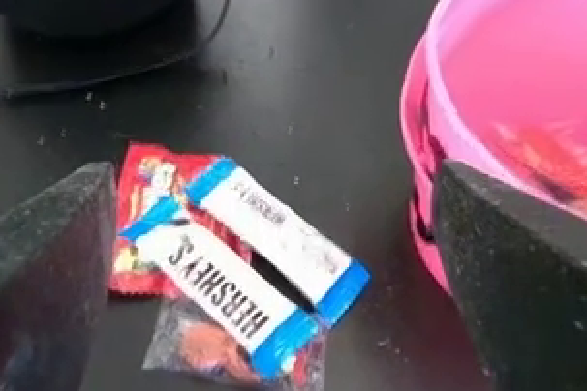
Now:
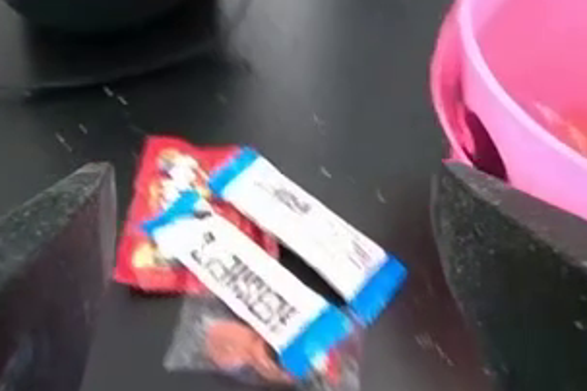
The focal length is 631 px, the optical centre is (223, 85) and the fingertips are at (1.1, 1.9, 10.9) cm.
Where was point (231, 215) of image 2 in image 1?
[208, 222]
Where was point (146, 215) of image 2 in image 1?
[126, 221]
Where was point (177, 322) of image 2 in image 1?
[154, 324]
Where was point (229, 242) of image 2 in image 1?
[205, 248]
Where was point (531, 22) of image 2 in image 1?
[492, 47]
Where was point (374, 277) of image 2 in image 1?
[341, 283]
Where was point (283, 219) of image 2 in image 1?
[257, 227]
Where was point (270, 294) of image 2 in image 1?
[242, 298]
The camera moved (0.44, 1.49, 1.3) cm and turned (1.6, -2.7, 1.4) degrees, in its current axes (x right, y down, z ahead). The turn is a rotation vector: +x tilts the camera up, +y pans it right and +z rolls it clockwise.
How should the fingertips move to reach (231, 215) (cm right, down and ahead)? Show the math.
In image 1: (208, 222)
Lens distortion: small
Corrected for the turn = (208, 222) rotated by (-1.6, 2.7, -1.4) degrees = (241, 241)
Shift in y = 241 - 215 = 26 px
Pixels from centre = 241 - 85 = 156 px
Depth = (focal length · move down - pixels from centre · move ahead) / shift = (631 · 1.49 - 156 · 1.3) / 26 = (940.19 - 202.8) / 26 = 737.39 / 26 = 28.4 cm
Right of the camera = (x - centre x) · depth / focal length = (231 - 223) · 28.4 / 631 = 0.4 cm
Down from the camera = (y - centre y) · depth / focal length = (215 - 85) · 28.4 / 631 = 5.9 cm
From the fingertips = (right, down, depth) - fingertips = (0.4, 5.9, 28.4) - (1.1, 1.9, 10.9) = (-0.7, 4.0, 17.5) cm
Between the fingers? no
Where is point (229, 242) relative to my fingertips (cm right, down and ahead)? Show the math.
In image 1: (205, 248)
Lens distortion: small
Corrected for the turn = (205, 248) rotated by (-1.6, 2.7, -1.4) degrees = (239, 267)
Shift in y = 267 - 242 = 25 px
Pixels from centre = 267 - 85 = 182 px
Depth = (focal length · move down - pixels from centre · move ahead) / shift = (631 · 1.49 - 182 · 1.3) / 25 = (940.19 - 236.6) / 25 = 703.59 / 25 = 28.1 cm
Right of the camera = (x - centre x) · depth / focal length = (229 - 223) · 28.1 / 631 = 0.3 cm
Down from the camera = (y - centre y) · depth / focal length = (242 - 85) · 28.1 / 631 = 7.0 cm
From the fingertips = (right, down, depth) - fingertips = (0.3, 7.0, 28.1) - (1.1, 1.9, 10.9) = (-0.8, 5.1, 17.2) cm
Between the fingers? no
